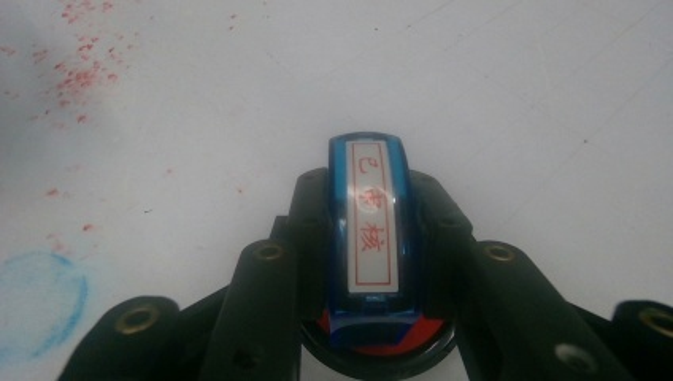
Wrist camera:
> As seen in the photo, which lies farther from the camera: the blue stamp at x=369, y=230 or pixel x=88, y=354?
(A) pixel x=88, y=354 (B) the blue stamp at x=369, y=230
B
> Length of the straight line joining pixel x=88, y=354 and the blue stamp at x=369, y=230?
(A) 1.3 inches (B) 2.3 inches
B
> Compute the depth of pixel x=646, y=234 in camera coordinates.
(A) 3.1 inches (B) 1.0 inches (C) 5.6 inches (D) 1.8 inches
C
> Tell me how far into the scene pixel x=576, y=224 sits, measured from the camera.
(A) 8.4 inches (B) 3.9 inches (C) 5.7 inches (D) 2.7 inches
C
> Does pixel x=356, y=123 lie farther from the camera than pixel x=618, y=270?
(A) Yes (B) No
A
> How far are pixel x=576, y=224 and pixel x=59, y=229 from each other?
(A) 4.3 inches (B) 8.8 inches
B
> Work out which of pixel x=59, y=229 and pixel x=140, y=143 is closer to the camera.
(A) pixel x=140, y=143 (B) pixel x=59, y=229
B
